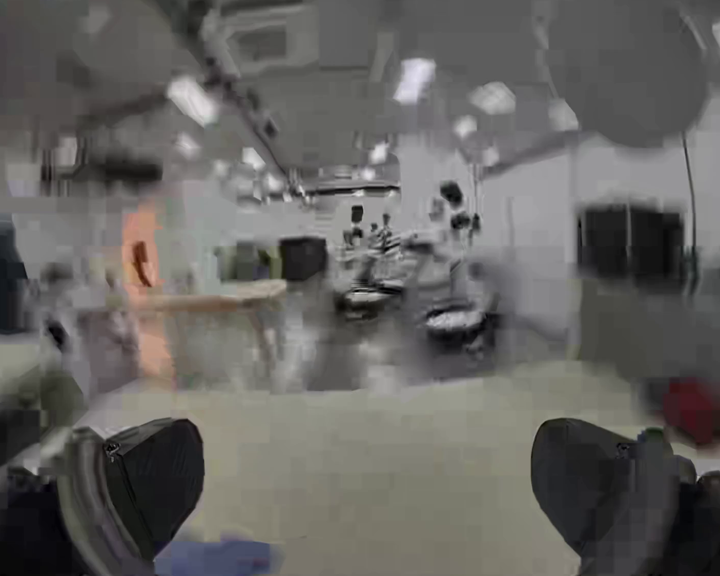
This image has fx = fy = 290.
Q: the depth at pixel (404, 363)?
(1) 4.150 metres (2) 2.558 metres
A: (2) 2.558 metres
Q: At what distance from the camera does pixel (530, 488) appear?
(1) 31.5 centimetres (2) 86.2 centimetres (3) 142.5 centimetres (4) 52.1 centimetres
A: (4) 52.1 centimetres
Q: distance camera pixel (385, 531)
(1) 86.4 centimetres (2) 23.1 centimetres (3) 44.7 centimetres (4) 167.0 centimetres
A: (3) 44.7 centimetres
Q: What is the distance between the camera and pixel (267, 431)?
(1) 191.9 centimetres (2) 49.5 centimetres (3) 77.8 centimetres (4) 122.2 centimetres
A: (3) 77.8 centimetres
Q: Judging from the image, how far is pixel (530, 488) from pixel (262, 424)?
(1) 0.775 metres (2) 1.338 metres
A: (1) 0.775 metres
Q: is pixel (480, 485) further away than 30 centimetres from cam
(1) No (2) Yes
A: (2) Yes
